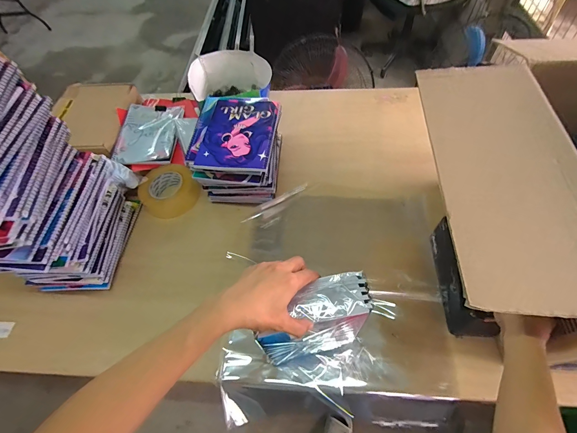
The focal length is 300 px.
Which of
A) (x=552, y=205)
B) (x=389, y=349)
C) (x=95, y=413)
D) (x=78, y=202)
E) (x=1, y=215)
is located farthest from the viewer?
(x=389, y=349)

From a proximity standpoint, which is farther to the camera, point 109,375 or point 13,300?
point 13,300

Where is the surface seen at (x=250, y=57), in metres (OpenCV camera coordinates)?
(-0.117, -0.484, 0.910)

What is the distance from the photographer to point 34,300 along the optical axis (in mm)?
650

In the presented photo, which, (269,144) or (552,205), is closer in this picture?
(552,205)

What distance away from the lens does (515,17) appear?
5.942ft

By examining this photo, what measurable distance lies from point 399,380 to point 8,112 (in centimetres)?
82.2

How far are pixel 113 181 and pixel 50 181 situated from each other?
192 millimetres

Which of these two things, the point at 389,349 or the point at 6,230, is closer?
the point at 6,230

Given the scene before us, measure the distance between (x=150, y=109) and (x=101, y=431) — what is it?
87.8 centimetres

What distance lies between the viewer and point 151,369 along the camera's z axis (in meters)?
0.291

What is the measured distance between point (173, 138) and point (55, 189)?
1.262ft

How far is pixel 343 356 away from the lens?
0.523 metres

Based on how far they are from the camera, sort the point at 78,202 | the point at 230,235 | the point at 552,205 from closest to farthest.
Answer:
the point at 552,205 → the point at 78,202 → the point at 230,235

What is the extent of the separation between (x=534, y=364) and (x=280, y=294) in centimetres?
28.9

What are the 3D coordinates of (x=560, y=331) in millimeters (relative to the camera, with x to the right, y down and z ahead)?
(361, 152, 396)

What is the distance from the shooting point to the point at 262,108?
670mm

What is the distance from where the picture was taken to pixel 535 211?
340 millimetres

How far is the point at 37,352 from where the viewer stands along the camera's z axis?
0.626m

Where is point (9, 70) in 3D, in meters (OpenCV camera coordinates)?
(-0.416, -0.216, 0.443)

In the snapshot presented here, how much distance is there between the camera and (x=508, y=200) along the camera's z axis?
0.353 m

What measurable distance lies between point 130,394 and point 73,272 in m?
0.408

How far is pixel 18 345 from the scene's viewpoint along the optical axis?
622 mm
